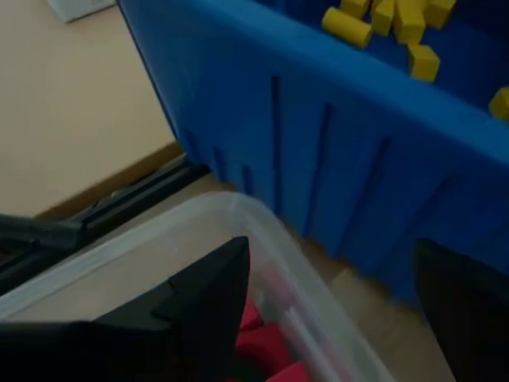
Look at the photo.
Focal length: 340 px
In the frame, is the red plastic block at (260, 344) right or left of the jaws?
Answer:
Left
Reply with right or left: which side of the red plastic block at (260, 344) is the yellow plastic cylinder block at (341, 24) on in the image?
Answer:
Right
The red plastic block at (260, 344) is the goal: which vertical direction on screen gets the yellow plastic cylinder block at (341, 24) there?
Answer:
Down
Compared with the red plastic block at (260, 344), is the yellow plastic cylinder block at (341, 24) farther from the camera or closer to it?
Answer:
Farther
